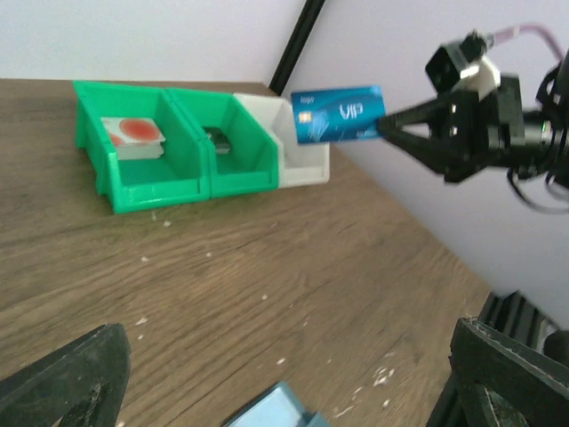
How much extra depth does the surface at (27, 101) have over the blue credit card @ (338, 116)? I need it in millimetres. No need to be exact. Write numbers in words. One hundred seventy-five millimetres.
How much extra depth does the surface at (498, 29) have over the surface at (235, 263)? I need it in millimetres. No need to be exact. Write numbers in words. One hundred sixty-seven millimetres.
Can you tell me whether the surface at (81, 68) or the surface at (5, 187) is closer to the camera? The surface at (5, 187).
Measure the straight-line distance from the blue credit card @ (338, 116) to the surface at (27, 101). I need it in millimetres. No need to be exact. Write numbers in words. Four hundred fifty-one millimetres.
